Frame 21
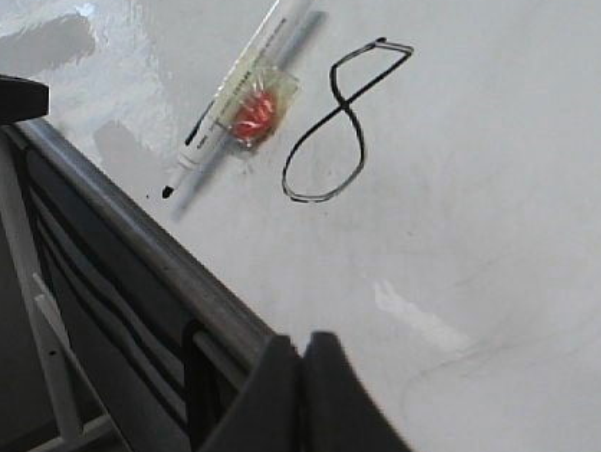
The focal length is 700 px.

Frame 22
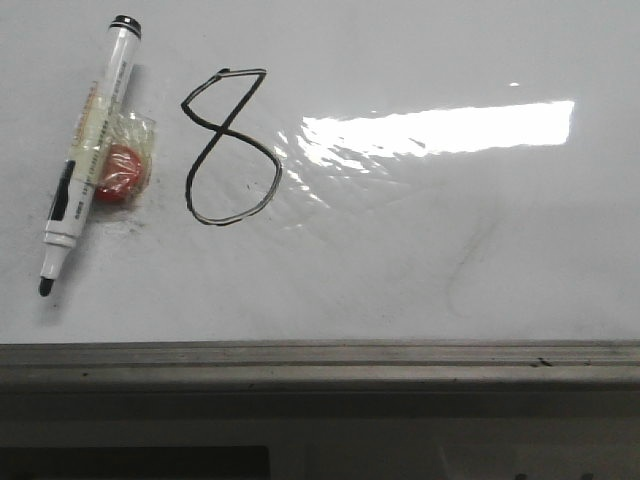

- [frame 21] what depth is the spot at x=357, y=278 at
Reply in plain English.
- The spot at x=357, y=278 appears at a camera distance of 29.6 centimetres.
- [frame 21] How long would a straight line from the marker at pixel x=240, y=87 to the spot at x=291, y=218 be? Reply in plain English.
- The marker at pixel x=240, y=87 and the spot at x=291, y=218 sit about 7.5 centimetres from each other.
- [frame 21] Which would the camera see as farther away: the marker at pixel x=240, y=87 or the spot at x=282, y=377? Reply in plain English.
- Comparing how far the marker at pixel x=240, y=87 and the spot at x=282, y=377 are from the camera, the farther is the marker at pixel x=240, y=87.
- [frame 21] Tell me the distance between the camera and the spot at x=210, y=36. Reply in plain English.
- The depth at the spot at x=210, y=36 is 42.8 centimetres.
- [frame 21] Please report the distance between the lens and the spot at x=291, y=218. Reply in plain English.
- The estimated depth of the spot at x=291, y=218 from the camera is 33.2 centimetres.
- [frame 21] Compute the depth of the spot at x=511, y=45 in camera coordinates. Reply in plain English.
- The estimated depth of the spot at x=511, y=45 from the camera is 28.2 centimetres.
